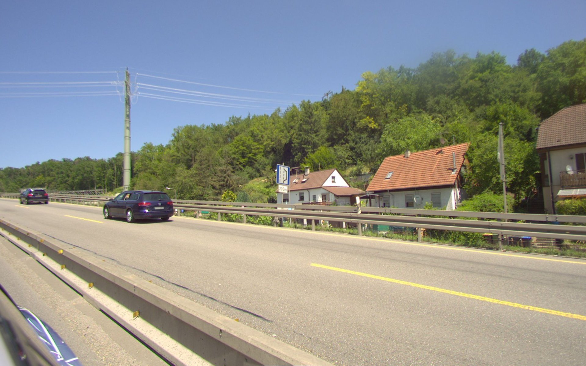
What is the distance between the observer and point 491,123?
4476cm

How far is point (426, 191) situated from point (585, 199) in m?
12.3

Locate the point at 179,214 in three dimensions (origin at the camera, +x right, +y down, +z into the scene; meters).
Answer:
(-4.58, 1.32, 12.84)

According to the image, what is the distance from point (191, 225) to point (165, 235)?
110 inches

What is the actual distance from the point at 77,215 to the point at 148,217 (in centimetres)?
880

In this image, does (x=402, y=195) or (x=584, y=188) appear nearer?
(x=584, y=188)

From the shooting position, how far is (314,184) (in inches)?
1842

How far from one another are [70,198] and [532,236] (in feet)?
122

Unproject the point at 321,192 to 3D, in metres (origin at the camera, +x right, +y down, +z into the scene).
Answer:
(4.84, 1.57, 44.98)

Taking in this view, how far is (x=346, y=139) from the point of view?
2936 inches

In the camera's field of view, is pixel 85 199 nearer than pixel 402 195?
Yes

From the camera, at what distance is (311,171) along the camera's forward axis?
58788 millimetres

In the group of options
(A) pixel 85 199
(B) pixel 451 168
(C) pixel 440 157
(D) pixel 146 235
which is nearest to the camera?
(D) pixel 146 235

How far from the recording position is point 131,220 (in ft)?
45.2

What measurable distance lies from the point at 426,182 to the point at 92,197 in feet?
107

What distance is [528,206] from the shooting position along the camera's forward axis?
3018 centimetres

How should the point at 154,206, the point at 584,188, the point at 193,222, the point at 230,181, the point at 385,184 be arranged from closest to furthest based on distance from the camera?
1. the point at 154,206
2. the point at 193,222
3. the point at 584,188
4. the point at 385,184
5. the point at 230,181

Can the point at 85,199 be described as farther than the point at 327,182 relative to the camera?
No

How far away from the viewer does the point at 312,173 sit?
168 feet

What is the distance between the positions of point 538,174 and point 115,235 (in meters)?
38.4

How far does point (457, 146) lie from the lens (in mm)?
32862

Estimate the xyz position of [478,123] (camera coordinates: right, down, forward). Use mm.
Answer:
(30074, -9093, 48207)

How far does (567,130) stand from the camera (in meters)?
23.7
